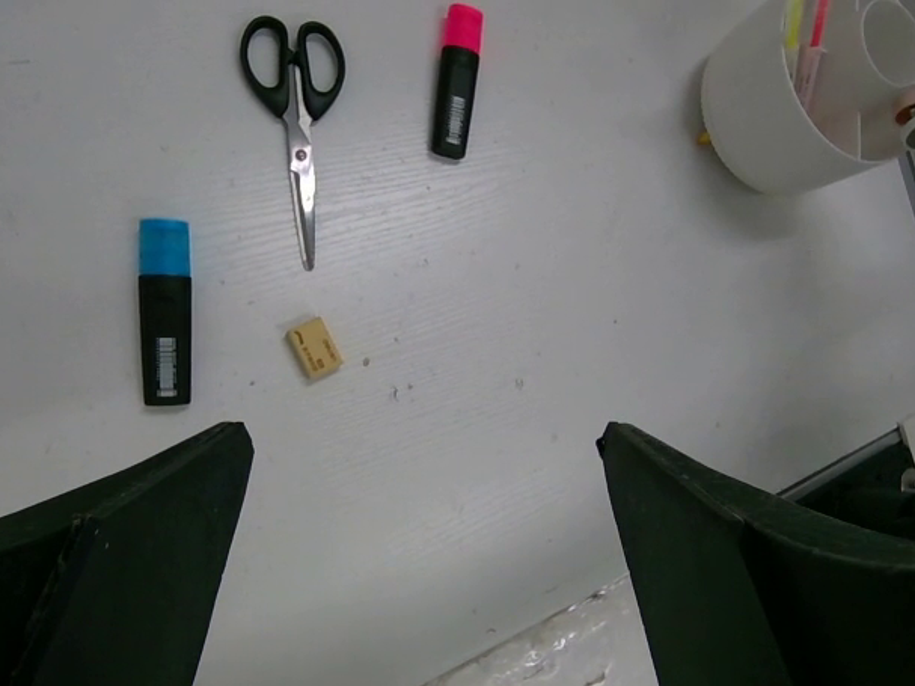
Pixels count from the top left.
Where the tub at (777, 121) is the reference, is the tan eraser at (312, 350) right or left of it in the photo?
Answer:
Left
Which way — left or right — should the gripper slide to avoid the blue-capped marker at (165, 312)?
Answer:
Right
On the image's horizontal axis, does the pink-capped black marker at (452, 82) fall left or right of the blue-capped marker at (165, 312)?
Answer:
Right
